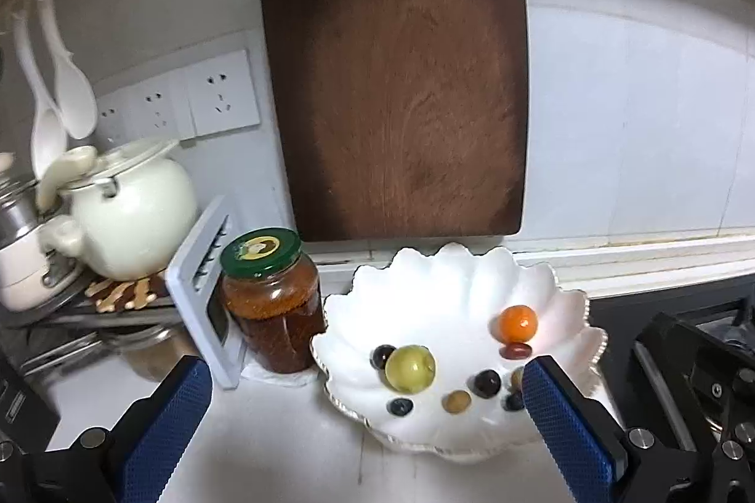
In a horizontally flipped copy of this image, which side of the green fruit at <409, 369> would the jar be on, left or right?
right
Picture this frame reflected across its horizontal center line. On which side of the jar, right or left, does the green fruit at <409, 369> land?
right
